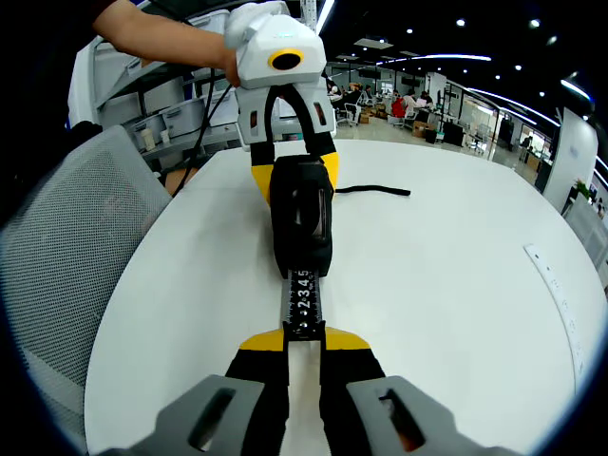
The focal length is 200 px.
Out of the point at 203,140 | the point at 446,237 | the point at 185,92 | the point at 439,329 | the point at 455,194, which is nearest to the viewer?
the point at 439,329

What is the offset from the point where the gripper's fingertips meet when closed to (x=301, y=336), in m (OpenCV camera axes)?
(-0.007, -0.001, -0.016)

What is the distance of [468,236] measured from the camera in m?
0.196

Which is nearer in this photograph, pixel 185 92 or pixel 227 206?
pixel 227 206

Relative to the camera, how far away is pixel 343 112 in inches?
143.97

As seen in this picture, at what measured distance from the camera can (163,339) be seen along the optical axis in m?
0.117

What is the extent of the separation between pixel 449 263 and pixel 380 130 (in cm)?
442.7

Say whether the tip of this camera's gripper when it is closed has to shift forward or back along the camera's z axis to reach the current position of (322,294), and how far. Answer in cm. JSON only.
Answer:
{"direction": "forward", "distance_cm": 2.9}

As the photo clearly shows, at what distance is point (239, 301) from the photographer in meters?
0.150

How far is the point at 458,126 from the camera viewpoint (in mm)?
3232

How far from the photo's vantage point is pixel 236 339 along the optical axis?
12.5 cm

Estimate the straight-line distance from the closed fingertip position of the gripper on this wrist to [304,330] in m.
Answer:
0.016

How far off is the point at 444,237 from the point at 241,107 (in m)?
0.259

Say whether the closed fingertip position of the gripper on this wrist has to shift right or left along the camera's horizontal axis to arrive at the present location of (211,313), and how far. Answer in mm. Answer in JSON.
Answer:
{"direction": "left", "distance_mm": 81}

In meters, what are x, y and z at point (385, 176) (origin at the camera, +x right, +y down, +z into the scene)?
(0.132, -0.100, 0.313)

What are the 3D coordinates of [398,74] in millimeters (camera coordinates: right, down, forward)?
(2578, -4537, 3866)

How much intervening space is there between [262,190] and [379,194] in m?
0.169

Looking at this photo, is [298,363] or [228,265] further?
[228,265]

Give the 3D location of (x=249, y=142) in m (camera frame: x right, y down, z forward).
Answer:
(-0.053, -0.086, 0.167)

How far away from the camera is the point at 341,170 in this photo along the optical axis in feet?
1.076

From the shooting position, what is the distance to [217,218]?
23.7 centimetres

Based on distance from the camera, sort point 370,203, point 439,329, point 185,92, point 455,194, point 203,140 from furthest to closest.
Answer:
point 185,92 → point 203,140 → point 455,194 → point 370,203 → point 439,329

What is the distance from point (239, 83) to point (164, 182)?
0.955 meters

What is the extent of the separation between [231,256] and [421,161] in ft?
1.430

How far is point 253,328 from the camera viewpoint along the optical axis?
0.133 m

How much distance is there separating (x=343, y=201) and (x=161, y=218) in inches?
10.53

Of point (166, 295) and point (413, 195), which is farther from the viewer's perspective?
point (413, 195)
